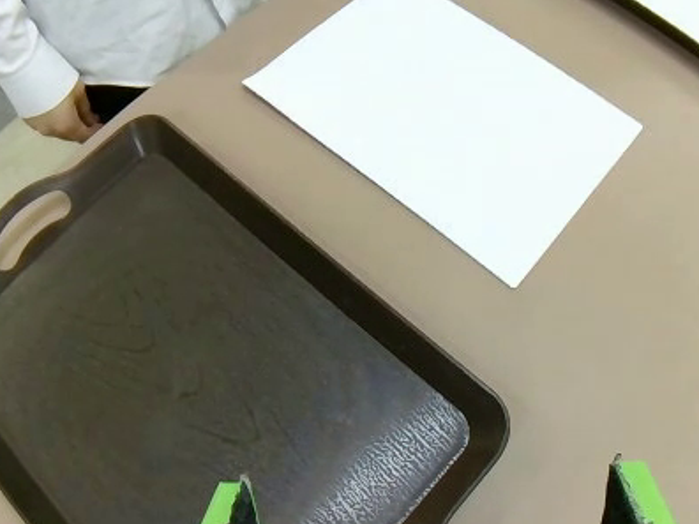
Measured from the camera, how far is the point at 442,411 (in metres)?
0.431

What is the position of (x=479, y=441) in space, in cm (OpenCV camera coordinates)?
(8.7, 12.2, 41.5)

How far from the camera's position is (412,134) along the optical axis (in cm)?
52.8

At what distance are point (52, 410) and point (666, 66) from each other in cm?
63.6

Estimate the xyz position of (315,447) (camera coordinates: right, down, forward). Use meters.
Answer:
(-0.024, 0.126, 0.422)

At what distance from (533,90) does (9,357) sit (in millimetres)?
500

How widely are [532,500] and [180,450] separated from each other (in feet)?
0.808

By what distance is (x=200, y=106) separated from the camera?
54.6 centimetres

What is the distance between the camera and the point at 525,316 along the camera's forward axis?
0.461 metres

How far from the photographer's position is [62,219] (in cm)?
49.7

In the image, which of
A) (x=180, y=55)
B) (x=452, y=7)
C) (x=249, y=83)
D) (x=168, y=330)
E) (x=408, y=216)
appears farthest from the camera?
(x=180, y=55)

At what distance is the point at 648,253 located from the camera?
0.482 meters

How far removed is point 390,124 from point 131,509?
1.201 feet

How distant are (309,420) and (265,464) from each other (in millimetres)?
43

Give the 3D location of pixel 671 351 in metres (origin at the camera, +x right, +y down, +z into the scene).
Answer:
(0.249, 0.069, 0.448)

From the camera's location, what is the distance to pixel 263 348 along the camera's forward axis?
451 millimetres

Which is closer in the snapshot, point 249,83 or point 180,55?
point 249,83

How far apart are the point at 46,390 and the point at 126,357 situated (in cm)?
7.0

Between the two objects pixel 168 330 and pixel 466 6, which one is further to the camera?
pixel 466 6

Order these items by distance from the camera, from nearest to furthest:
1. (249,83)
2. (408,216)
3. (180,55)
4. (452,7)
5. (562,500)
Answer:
(562,500) → (408,216) → (249,83) → (452,7) → (180,55)

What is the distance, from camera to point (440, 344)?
45.4cm

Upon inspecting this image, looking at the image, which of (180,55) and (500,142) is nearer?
(500,142)

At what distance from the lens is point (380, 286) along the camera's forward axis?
473mm
